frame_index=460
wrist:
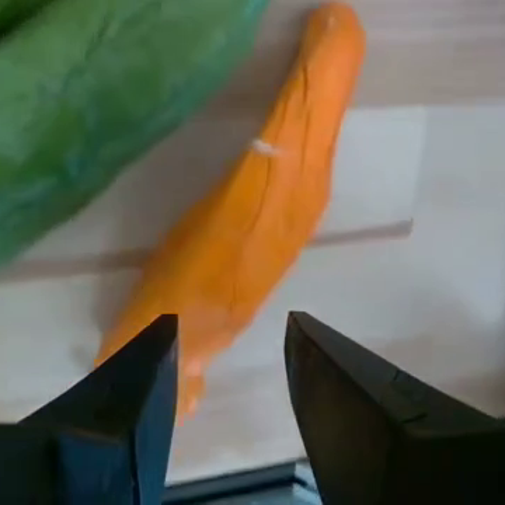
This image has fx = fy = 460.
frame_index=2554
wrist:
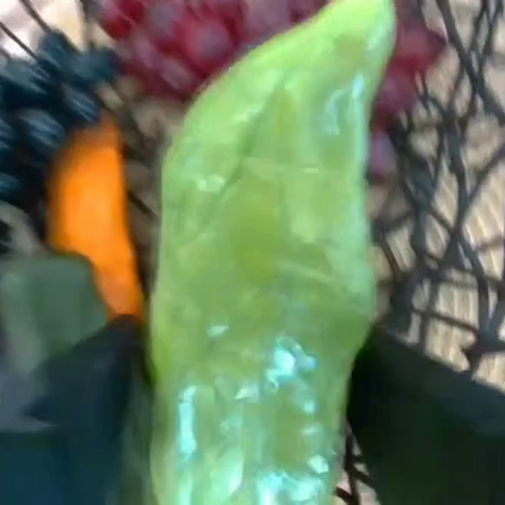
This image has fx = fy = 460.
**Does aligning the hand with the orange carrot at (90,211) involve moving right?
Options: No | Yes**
No

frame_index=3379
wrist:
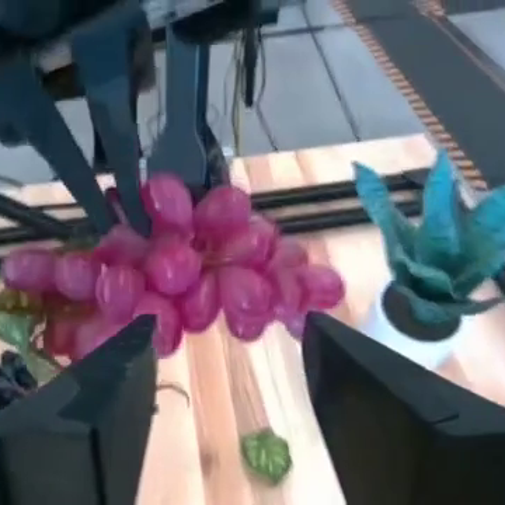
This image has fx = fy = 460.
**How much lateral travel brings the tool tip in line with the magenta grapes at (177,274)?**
Left: 1.5 centimeters

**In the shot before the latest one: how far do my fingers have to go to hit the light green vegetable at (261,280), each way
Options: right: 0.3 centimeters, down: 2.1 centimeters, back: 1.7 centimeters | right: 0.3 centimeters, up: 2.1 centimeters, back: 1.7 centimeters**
right: 0.3 centimeters, up: 2.1 centimeters, back: 1.7 centimeters

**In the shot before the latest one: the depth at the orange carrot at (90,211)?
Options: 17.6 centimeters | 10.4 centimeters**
17.6 centimeters

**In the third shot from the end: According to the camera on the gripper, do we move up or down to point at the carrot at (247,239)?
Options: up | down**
up

